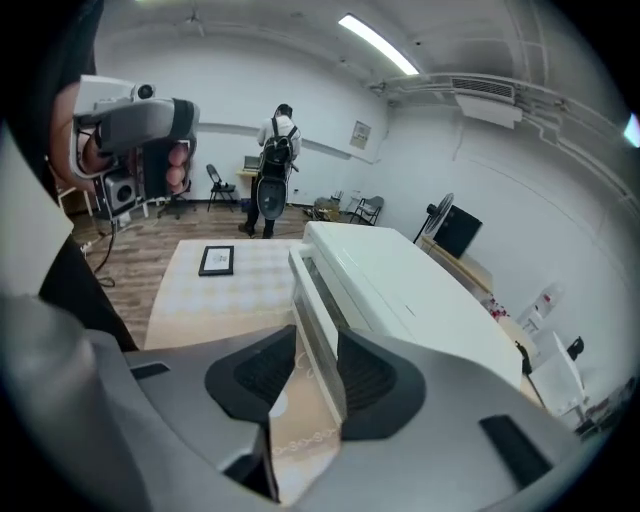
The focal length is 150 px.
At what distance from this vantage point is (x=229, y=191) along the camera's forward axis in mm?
2226

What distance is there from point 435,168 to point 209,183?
4.11 meters

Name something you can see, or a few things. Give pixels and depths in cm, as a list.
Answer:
- person [272, 170]: 131.6 cm

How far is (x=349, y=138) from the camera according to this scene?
2.71 metres

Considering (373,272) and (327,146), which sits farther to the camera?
(327,146)

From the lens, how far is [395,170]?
2.83 metres

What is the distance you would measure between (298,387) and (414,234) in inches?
123.29

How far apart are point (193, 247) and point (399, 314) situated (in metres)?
0.69

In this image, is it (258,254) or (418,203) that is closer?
(258,254)

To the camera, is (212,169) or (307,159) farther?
(307,159)

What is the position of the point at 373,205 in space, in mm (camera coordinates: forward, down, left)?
(3272, -1107, -1209)

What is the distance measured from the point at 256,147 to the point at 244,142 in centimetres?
22.7

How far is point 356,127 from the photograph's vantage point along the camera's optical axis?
260.0 cm

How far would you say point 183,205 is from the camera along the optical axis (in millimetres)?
2141

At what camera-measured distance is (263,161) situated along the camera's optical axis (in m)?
1.27

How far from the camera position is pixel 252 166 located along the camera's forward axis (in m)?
2.20

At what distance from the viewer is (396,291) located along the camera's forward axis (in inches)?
6.80

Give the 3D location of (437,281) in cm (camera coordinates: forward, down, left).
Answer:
(22.2, 4.9, -20.3)
